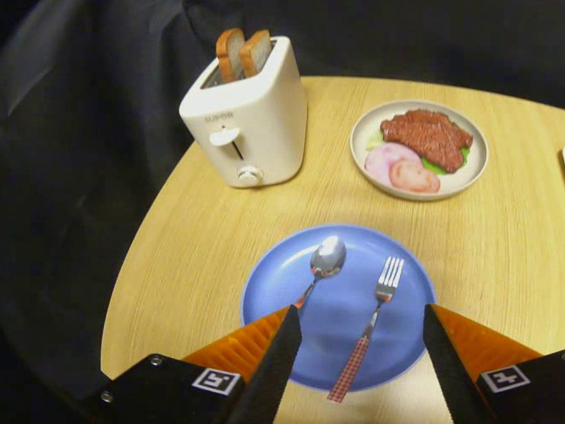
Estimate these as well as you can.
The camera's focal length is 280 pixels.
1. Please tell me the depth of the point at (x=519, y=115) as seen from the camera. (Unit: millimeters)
351 millimeters
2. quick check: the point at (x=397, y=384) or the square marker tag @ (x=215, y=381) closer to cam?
the square marker tag @ (x=215, y=381)
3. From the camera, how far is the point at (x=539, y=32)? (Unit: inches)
9.5 inches
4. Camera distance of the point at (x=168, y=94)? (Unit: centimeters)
70.0 centimeters
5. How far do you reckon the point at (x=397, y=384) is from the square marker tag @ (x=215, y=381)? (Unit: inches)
9.5 inches
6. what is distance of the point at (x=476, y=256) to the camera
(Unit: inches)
10.3 inches
